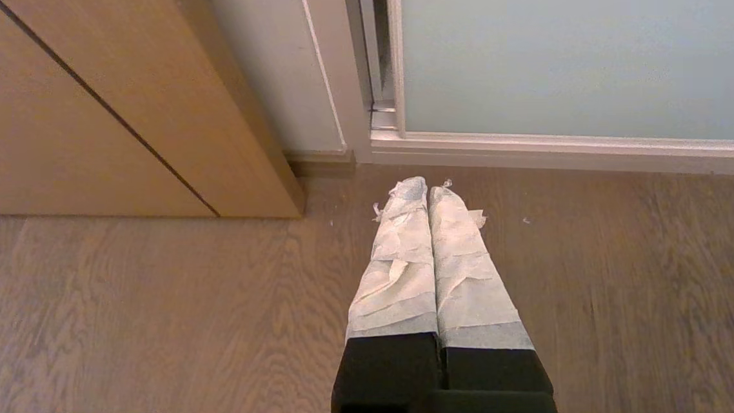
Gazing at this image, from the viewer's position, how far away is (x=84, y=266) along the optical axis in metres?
0.824

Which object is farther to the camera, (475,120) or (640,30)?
(475,120)

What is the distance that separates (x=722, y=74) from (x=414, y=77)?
1.445 ft

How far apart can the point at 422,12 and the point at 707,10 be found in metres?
0.343

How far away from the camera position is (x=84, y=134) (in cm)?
56.7

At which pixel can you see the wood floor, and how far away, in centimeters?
[615,297], 69.2 centimeters

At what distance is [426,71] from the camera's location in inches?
24.66

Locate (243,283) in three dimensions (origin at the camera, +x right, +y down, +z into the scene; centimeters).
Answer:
(-22.4, 14.1, 77.2)

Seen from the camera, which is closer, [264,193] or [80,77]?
[80,77]

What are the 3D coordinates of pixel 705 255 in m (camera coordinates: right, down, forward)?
(0.597, 0.087, 0.707)

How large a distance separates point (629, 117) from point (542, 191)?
193 mm

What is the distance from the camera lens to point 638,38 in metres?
0.535

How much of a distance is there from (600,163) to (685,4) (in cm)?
34.2

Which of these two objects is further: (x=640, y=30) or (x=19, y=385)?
(x=19, y=385)

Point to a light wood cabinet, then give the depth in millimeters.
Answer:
(99,103), 504 millimeters

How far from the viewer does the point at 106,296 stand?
0.792m

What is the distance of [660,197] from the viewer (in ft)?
2.495

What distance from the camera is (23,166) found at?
26.04 inches

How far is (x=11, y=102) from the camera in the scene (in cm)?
51.3
